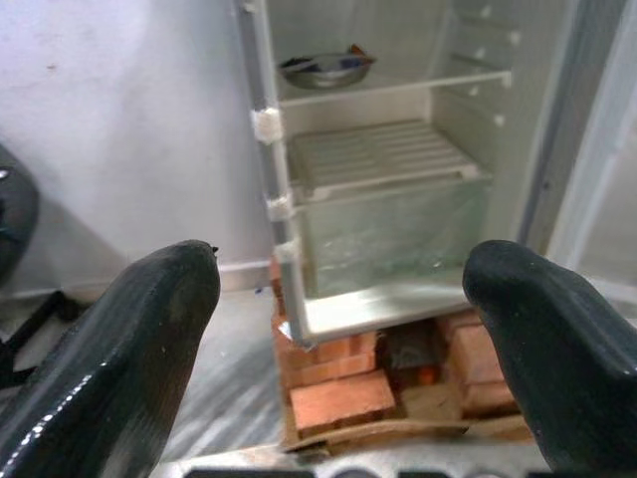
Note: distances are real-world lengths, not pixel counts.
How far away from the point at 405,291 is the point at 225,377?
18.47 inches

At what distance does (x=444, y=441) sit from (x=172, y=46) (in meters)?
0.97

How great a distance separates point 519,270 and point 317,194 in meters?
0.62

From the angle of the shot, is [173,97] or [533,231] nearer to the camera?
[533,231]

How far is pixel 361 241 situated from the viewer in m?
0.77

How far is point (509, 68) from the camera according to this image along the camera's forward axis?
2.088 feet

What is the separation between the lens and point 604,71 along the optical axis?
506 millimetres

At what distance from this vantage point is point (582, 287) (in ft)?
0.24

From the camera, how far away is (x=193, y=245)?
3.83 inches

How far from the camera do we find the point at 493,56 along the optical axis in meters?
0.67

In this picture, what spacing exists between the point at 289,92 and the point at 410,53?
13.61 inches

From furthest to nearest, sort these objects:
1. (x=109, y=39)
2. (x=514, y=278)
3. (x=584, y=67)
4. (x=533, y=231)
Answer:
1. (x=109, y=39)
2. (x=533, y=231)
3. (x=584, y=67)
4. (x=514, y=278)

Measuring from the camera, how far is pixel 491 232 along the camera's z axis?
783 millimetres

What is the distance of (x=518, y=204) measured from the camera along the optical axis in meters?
0.68

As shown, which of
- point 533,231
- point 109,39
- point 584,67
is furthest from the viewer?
point 109,39

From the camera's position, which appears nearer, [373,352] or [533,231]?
[533,231]

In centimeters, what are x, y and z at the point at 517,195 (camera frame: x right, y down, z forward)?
(33.0, -7.1, 68.3)

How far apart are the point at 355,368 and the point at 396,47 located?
658mm

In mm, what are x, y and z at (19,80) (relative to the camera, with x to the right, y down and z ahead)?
(-608, -319, 826)

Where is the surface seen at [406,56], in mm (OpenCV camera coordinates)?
(173, -366, 820)

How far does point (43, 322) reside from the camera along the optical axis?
1.06m

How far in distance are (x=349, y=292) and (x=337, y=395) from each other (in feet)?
0.70
